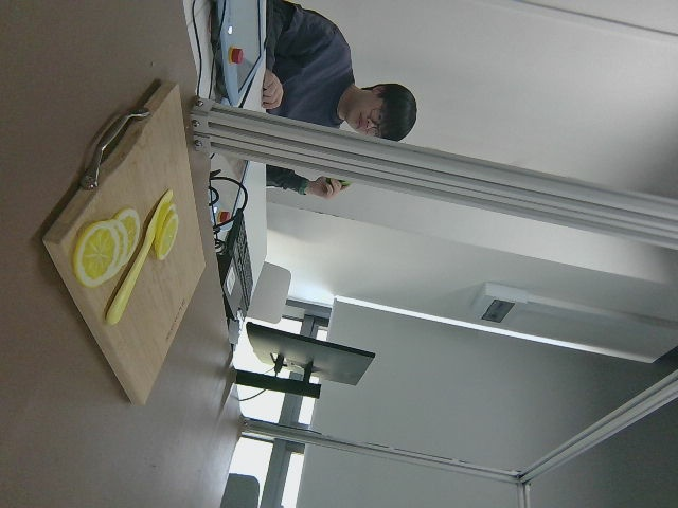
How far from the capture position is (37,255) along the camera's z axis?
38.9 cm

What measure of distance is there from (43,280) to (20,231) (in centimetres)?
5.7

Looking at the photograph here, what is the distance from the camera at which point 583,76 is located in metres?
2.528

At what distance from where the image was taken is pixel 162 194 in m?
0.565

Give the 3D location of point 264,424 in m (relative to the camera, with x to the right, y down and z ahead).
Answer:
(-0.250, 0.559, 1.639)

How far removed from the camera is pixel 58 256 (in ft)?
1.309

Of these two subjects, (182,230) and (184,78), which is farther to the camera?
(182,230)

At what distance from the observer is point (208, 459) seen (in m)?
1.193

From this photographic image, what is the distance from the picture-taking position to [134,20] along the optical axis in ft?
1.490

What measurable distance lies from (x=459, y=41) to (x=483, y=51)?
136 millimetres

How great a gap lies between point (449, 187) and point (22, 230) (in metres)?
0.465

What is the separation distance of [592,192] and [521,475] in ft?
5.319

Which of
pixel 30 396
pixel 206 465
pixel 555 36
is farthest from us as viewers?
pixel 555 36

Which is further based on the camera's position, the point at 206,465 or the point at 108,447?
the point at 206,465

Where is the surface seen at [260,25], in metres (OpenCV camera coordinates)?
(-0.180, -0.525, 1.117)

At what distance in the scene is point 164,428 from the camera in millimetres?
808

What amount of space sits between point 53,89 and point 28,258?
130mm

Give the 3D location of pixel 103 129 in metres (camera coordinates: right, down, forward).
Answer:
(-0.213, -0.115, 0.445)

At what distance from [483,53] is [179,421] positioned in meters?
2.337

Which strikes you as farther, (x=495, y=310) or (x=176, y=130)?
(x=495, y=310)

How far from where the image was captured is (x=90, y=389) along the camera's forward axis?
1.712 feet

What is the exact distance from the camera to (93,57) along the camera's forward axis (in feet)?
1.334

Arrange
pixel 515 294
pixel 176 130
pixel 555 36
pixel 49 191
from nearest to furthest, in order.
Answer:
pixel 49 191 → pixel 176 130 → pixel 555 36 → pixel 515 294
